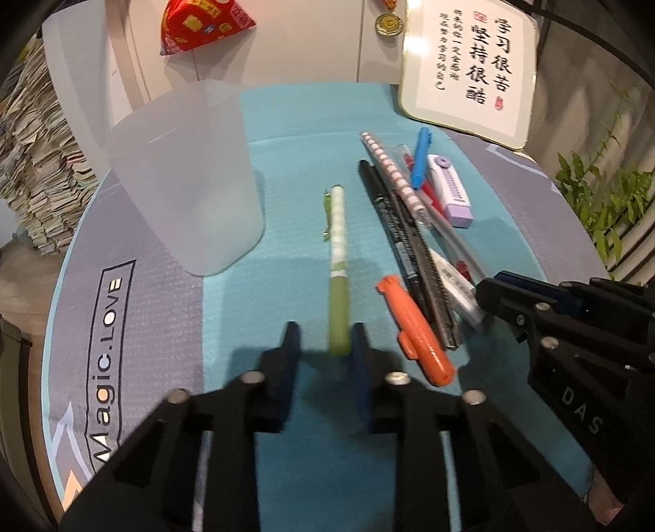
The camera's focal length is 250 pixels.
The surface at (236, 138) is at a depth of 0.100 metres.
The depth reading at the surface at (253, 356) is 0.119 metres.
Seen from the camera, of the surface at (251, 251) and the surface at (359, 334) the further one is the surface at (251, 251).
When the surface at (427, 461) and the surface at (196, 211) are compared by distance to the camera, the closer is the surface at (427, 461).
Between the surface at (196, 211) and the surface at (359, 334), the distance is 0.094 metres.
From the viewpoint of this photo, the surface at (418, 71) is 0.218 metres away.
